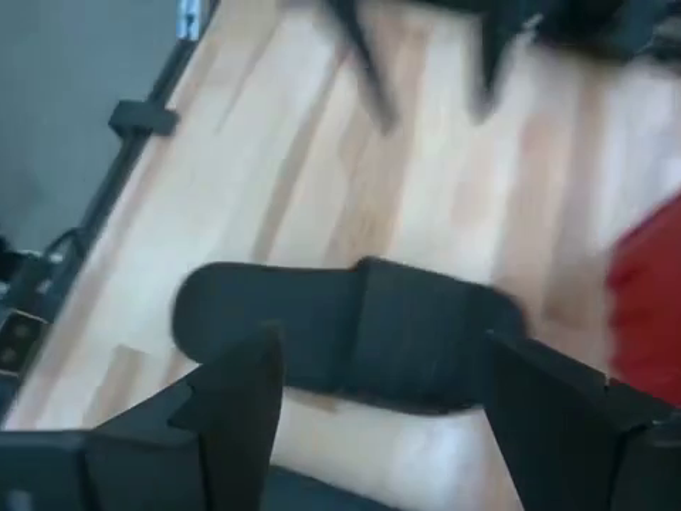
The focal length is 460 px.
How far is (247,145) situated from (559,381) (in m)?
0.38

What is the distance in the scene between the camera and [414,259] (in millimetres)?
377

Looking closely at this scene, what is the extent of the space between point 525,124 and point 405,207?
144 mm

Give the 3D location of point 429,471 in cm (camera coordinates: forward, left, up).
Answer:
(32.3, -6.3, -15.3)

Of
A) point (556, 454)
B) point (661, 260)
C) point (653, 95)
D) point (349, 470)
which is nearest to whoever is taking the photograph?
point (556, 454)

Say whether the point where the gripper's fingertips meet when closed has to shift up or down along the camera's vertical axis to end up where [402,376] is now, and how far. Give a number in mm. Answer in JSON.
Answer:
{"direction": "down", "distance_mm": 61}

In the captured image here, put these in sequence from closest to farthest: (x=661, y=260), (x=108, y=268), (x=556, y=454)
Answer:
1. (x=556, y=454)
2. (x=661, y=260)
3. (x=108, y=268)

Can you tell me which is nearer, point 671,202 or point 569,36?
point 671,202

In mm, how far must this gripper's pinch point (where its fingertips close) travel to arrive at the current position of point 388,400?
222

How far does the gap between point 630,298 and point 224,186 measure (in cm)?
32.7

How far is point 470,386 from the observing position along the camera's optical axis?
1.038 feet

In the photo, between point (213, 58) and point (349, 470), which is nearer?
point (349, 470)

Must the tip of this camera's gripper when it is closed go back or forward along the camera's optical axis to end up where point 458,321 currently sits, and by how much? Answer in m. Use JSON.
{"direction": "forward", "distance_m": 0.217}

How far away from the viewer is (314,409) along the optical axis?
33.6 cm

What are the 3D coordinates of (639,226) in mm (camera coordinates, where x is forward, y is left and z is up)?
(339, -220, 21)

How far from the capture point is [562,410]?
2.77 inches

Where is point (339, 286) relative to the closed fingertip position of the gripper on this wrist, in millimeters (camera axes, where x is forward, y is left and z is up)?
(235, 10, -4)

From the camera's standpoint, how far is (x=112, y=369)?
13.48 inches

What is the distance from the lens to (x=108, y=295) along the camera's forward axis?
0.36 metres

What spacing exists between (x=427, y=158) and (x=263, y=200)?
150 mm

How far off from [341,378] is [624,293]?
215 millimetres

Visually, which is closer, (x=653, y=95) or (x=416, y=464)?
(x=416, y=464)

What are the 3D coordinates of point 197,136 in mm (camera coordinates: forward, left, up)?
(413, 129, 107)

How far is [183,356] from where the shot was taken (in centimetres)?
34.7

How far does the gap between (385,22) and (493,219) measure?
23.3 centimetres

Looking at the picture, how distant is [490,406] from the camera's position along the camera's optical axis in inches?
3.77

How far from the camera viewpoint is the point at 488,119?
0.42 m
